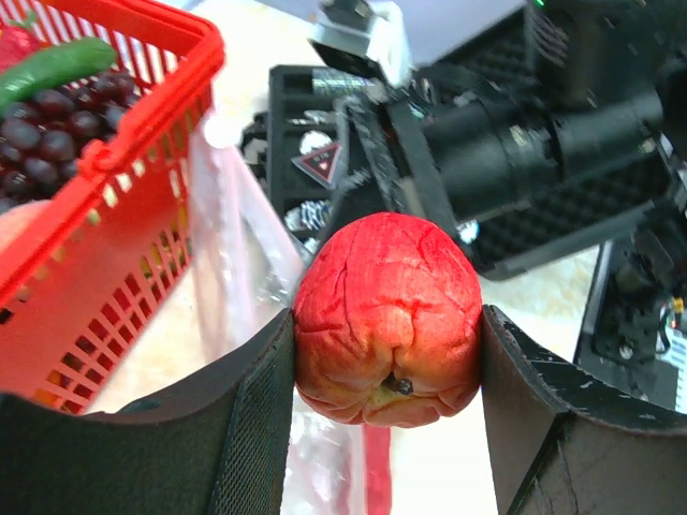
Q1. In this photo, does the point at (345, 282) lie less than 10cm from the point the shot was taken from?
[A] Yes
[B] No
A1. B

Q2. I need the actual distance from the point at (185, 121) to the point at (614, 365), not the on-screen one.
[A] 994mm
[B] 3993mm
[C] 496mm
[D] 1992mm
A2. C

